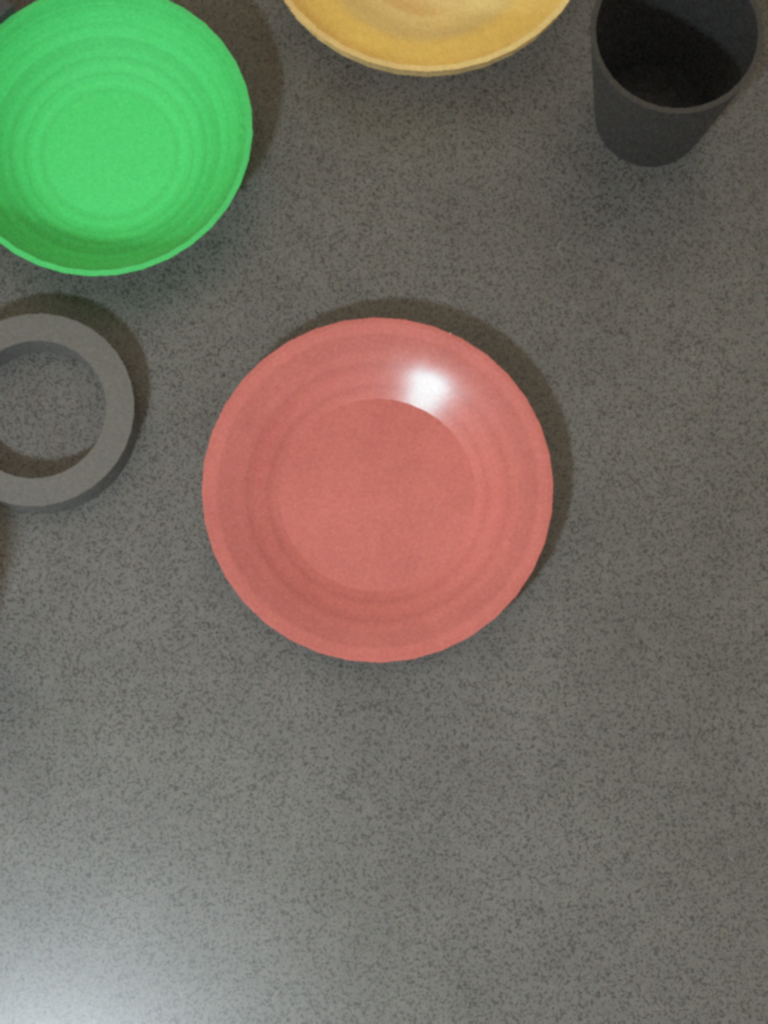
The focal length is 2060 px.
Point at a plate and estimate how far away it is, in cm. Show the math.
Location: (377, 490)
Endpoints: (222, 567), (533, 412)
Apparent size = sqrt((533 - 222)^2 + (567 - 412)^2) = 347 px
Real size: about 18.6 cm
Depth = focal length * real size / apparent size = 2060 * 18.6 / 347 = 110.4 cm
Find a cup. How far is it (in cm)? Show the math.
Location: (668, 71)
Endpoints: (593, 83), (745, 83)
Apparent size = 745 - 593 = 152 px
Real size: about 8.0 cm
Depth = focal length * real size / apparent size = 2060 * 8.0 / 152 = 108.4 cm
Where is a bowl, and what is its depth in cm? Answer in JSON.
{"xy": [115, 133], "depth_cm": 115.4}
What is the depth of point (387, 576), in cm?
110.7
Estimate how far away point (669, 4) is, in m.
1.098
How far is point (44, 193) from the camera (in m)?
1.147
